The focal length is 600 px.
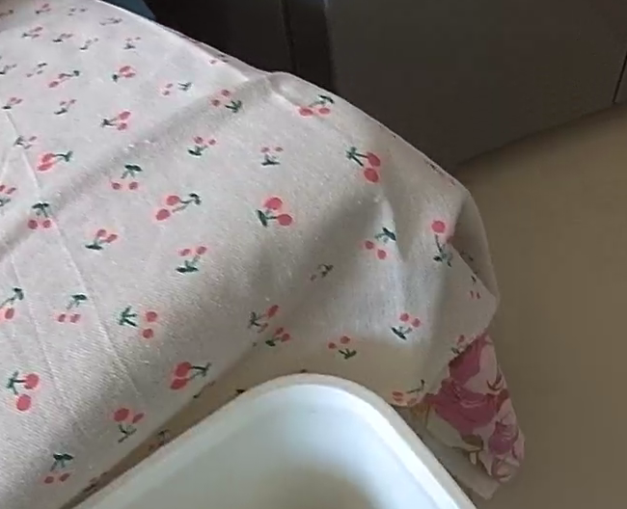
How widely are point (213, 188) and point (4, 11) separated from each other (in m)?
0.304

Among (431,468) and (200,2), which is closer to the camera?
(431,468)

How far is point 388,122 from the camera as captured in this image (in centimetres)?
51.4

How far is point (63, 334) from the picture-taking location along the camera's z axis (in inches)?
7.75

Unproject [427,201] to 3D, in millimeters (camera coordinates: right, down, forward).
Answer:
(48, -24, 249)

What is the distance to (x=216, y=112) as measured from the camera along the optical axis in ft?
0.846

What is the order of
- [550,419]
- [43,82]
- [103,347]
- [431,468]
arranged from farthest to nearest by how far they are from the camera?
1. [550,419]
2. [43,82]
3. [431,468]
4. [103,347]

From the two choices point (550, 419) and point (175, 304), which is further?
point (550, 419)

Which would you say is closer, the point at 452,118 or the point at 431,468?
the point at 431,468

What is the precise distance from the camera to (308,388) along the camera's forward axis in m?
0.232

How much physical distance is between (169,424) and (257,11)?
0.420m

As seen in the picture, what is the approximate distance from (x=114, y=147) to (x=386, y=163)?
0.367ft

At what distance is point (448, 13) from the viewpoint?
18.13 inches

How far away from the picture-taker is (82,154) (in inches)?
10.23

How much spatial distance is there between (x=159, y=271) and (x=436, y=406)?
217 mm

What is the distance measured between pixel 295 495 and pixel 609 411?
1.117ft

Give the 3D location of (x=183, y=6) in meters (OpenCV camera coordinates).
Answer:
(-0.145, -0.318, 0.684)

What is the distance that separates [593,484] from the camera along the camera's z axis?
44.5 cm

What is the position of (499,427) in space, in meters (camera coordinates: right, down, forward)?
(0.125, 0.108, 0.368)

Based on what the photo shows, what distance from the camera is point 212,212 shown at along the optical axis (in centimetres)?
22.3

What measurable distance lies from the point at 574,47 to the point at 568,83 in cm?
5.0

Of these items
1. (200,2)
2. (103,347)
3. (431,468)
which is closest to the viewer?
(103,347)

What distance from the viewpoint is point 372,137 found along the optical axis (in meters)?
0.246
